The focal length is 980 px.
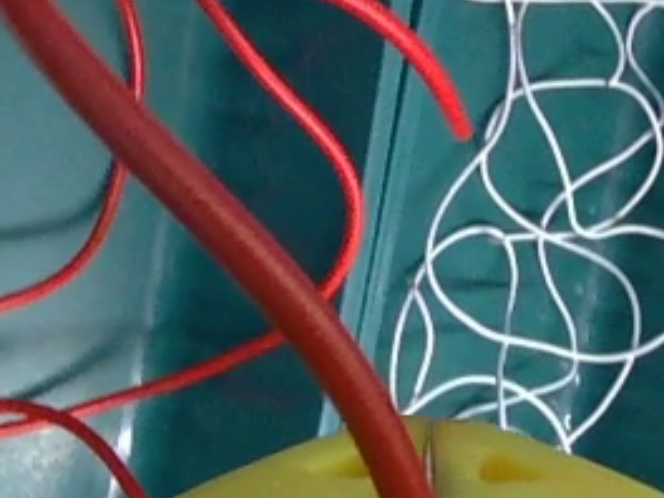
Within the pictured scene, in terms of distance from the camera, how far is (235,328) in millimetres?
243

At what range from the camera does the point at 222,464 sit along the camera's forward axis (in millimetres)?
247

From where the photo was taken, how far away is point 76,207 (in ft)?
0.785

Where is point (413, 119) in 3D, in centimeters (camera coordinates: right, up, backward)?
(1.8, 2.8, -21.1)

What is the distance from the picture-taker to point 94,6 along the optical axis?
0.229 metres

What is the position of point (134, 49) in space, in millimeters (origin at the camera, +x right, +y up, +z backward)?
(-47, 48, -234)

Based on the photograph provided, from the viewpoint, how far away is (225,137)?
246 mm

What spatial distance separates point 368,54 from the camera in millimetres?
206

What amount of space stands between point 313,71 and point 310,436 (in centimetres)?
8.0

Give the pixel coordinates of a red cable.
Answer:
(242,240)

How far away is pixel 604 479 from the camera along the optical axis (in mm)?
79

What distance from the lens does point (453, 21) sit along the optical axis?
28.7 cm

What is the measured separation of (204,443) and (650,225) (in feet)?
0.579

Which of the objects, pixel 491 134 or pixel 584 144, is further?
pixel 584 144

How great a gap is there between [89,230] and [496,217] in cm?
13.4

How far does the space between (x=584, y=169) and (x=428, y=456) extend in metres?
0.266

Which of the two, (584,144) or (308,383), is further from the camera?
(584,144)

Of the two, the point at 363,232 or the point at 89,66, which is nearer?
the point at 89,66
